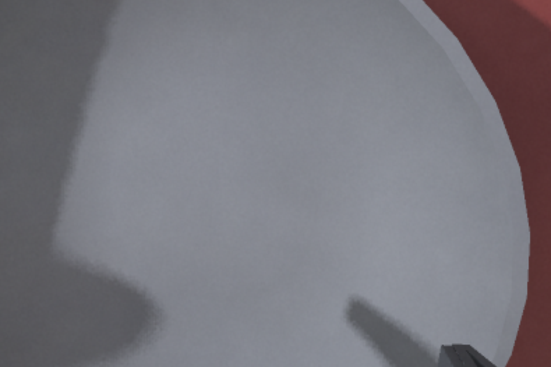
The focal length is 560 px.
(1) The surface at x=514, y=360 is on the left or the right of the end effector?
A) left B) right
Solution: B)
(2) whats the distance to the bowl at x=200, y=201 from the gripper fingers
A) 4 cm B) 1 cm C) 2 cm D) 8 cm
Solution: D)
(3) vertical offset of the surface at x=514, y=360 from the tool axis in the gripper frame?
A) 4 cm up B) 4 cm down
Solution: B)
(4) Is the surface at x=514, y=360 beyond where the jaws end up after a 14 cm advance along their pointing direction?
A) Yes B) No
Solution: B)
